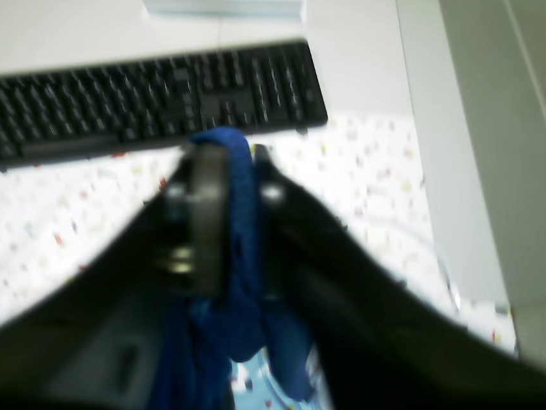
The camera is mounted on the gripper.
Which has the larger depth value, the spot at pixel 126,90 or the spot at pixel 390,66? Answer: the spot at pixel 390,66
Assess if the spot at pixel 347,18 is at a larger distance from the camera than the spot at pixel 23,114. Answer: yes
Can you tell how far the spot at pixel 125,282 is from the camera, in inches? Answer: 2.5 inches
Tell me the distance from the camera to the spot at pixel 101,16. Use inches. Answer: 19.3 inches
What distance is the spot at pixel 264,70 from the camera at, in inches? Answer: 18.1 inches
